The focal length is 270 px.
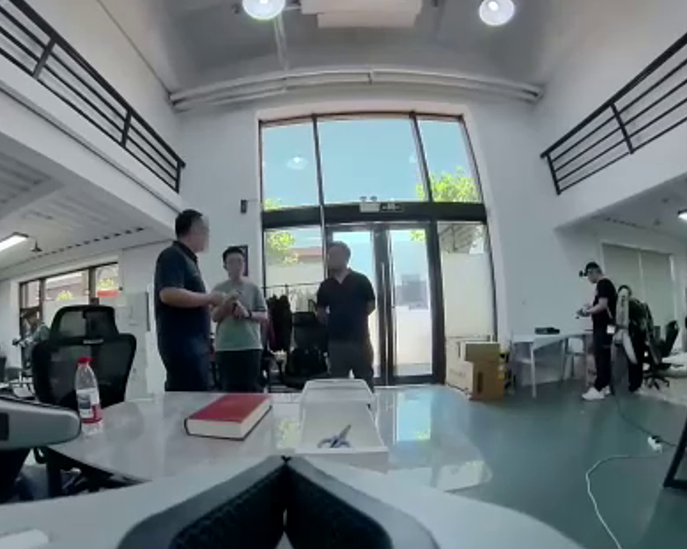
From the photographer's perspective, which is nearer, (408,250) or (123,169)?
(123,169)

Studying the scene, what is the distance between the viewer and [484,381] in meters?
2.932

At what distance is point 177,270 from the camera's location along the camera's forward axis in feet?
4.197

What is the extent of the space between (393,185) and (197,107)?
3.326 meters

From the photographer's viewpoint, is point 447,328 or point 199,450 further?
point 447,328

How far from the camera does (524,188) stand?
13.150 ft

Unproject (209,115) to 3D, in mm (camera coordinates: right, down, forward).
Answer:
(-2068, -2728, 3910)

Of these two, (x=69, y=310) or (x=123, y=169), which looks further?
(x=123, y=169)

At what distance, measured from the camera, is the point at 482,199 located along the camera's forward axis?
4221 mm

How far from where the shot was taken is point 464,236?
415.9 centimetres

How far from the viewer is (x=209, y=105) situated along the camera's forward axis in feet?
12.152

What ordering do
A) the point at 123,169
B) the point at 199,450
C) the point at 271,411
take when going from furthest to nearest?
the point at 123,169
the point at 271,411
the point at 199,450

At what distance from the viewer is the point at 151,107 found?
2.962 m

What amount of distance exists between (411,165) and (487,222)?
145.4cm

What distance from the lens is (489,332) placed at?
3928mm

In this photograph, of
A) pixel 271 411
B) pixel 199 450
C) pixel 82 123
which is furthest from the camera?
pixel 82 123

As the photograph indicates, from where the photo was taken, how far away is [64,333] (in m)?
0.741

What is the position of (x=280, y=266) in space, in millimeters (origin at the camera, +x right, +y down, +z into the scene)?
(-893, -130, 3801)

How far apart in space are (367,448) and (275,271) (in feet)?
11.586

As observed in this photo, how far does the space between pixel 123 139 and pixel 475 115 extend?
5.029 meters

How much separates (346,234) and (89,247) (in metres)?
4.268

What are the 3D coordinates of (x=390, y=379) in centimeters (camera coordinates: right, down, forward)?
(71.2, 148.3, 367.2)

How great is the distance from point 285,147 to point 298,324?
2.898 meters
